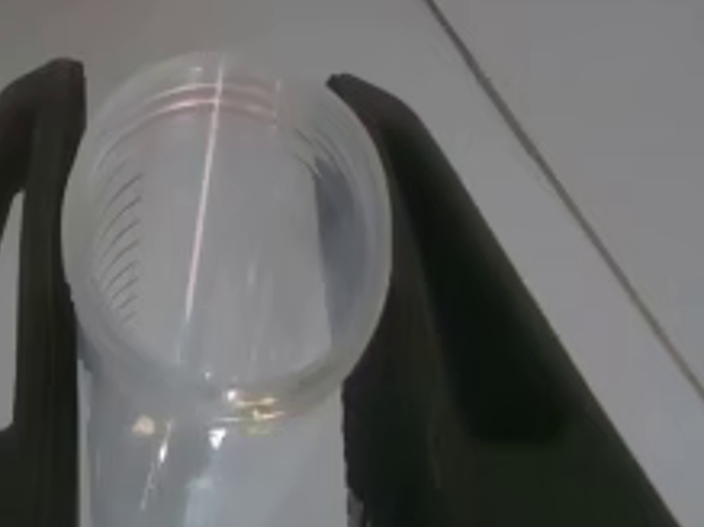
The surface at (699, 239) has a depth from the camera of 39.2 cm.
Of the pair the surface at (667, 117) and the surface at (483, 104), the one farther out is the surface at (483, 104).
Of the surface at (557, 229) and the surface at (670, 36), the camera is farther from the surface at (557, 229).
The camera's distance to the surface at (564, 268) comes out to 44.3 cm.
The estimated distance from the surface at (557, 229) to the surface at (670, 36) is 11.0 cm.
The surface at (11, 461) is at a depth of 7.3 cm.
